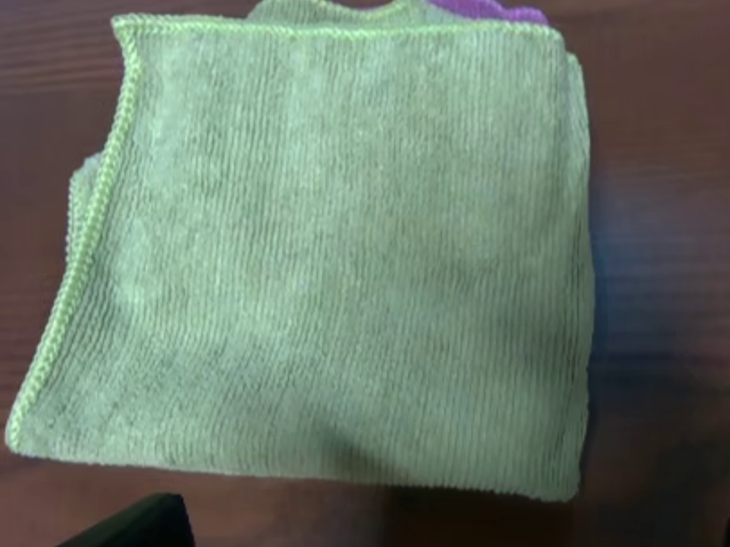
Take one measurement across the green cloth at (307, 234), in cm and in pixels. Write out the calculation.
Real size ≈ 15.1 cm
Edges: (71, 215), (589, 257)
Size in pixels = √((589 - 71)² + (257 - 215)²) = 520 px
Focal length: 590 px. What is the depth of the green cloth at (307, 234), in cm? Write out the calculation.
Depth = focal length · real size / size in pixels = 590 · 15.1 / 520 = 17.1 cm
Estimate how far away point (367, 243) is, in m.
0.16
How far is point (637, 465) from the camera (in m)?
0.17
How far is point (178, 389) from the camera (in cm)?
15.3
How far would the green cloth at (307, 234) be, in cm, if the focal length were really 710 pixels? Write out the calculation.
Depth = focal length · real size / size in pixels = 710 · 15.1 / 520 = 20.6 cm
